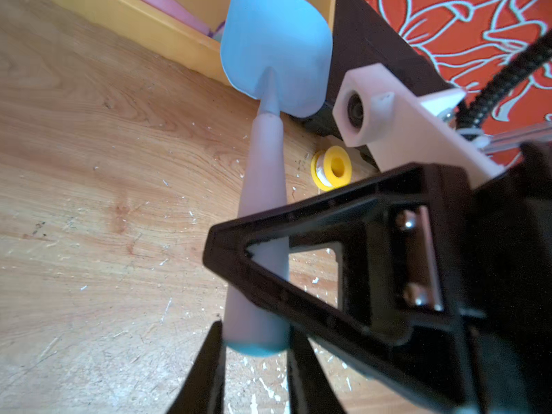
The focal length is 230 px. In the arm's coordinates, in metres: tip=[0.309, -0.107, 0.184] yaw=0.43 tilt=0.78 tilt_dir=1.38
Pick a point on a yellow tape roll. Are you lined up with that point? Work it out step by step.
Yellow tape roll: at (332, 168)
Going straight down, the gripper lands at: (254, 331)
Gap right in the image: about 0.215 m
Gap up in the image: about 0.127 m
Image right, in the arm's axes = (cos(yaw), sin(yaw)) = (cos(0.43), sin(0.43)) = (0.909, 0.417)
Image up, in the arm's axes = (-sin(yaw), cos(yaw)) = (-0.417, 0.909)
Move = gap right * image right + gap up * image up = 0.215 * (0.909, 0.417) + 0.127 * (-0.417, 0.909) = (0.142, 0.205) m
Goal = tip + move = (0.309, -0.107) + (0.142, 0.205) = (0.451, 0.098) m
Length of the move = sqrt(0.142^2 + 0.205^2) = 0.249 m
Lined up (within 0.02 m)? 0.249 >= 0.02, so no
